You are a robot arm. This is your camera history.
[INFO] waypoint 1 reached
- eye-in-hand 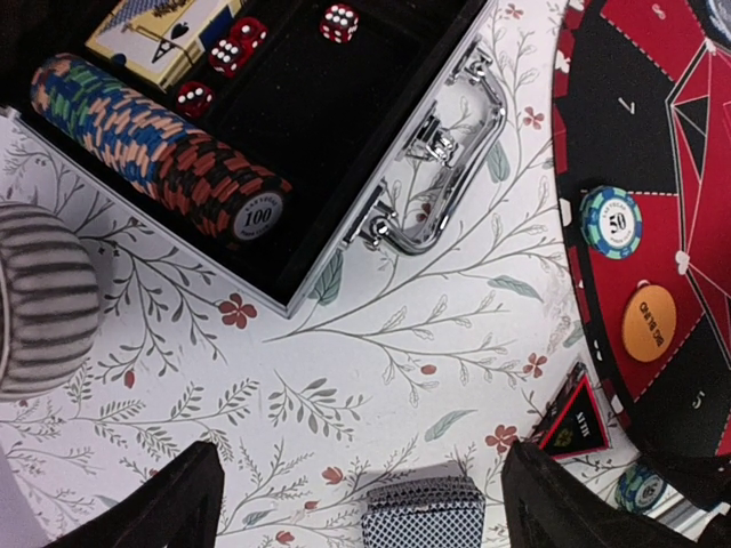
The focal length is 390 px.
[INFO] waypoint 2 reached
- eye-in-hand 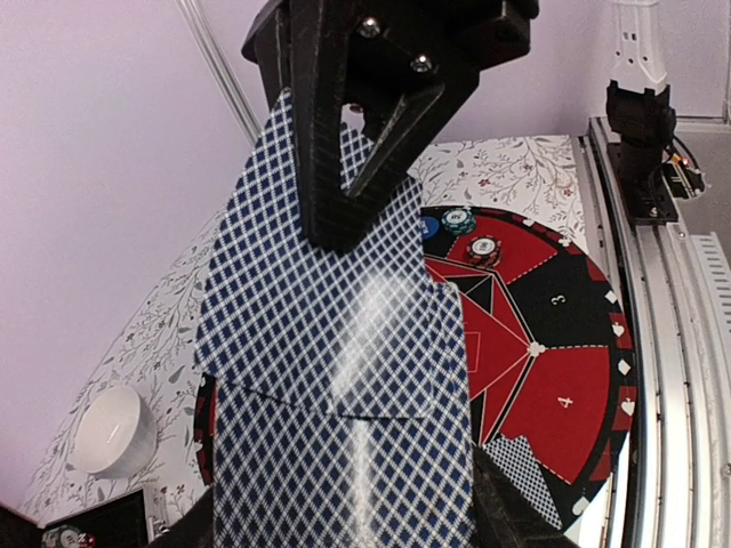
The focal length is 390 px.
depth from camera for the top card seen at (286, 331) Around 3.3 inches.
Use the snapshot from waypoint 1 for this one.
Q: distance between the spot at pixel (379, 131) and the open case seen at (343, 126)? Around 1.5 inches.
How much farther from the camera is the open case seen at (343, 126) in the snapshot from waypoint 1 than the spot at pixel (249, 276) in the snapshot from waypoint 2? 3.9 inches.
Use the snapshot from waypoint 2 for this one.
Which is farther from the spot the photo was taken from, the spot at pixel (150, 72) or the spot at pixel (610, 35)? The spot at pixel (150, 72).
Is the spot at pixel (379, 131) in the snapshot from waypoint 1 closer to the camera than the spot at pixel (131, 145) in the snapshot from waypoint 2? Yes.
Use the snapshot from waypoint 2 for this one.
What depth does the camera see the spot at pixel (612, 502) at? Around 8.5 inches.
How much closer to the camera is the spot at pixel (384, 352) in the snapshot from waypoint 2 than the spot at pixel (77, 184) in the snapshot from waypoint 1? 3.8 inches.
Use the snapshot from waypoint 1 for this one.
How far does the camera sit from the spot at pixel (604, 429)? Around 7.5 inches.
